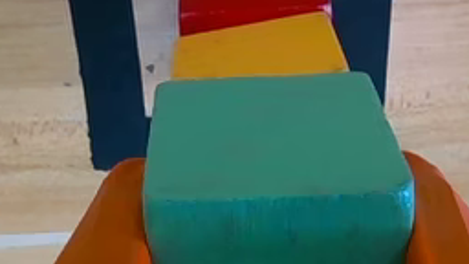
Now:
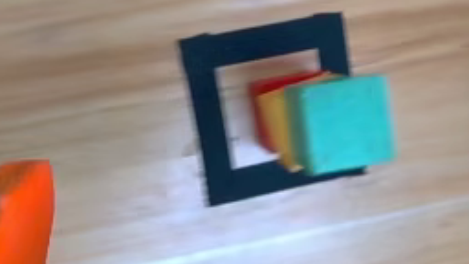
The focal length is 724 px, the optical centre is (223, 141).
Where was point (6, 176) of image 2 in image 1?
moved
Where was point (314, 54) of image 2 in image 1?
out of view
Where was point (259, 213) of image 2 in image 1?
hidden
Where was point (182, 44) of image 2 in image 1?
out of view
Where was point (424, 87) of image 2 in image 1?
out of view
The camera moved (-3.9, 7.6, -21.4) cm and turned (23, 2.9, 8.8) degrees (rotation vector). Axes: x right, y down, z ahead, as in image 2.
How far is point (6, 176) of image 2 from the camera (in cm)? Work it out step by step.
Match in image 1: it moved, so can't triangulate
Depth ≈ 12.1 cm
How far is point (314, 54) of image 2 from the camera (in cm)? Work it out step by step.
Match in image 1: out of view, so can't triangulate
Depth ≈ 43.9 cm
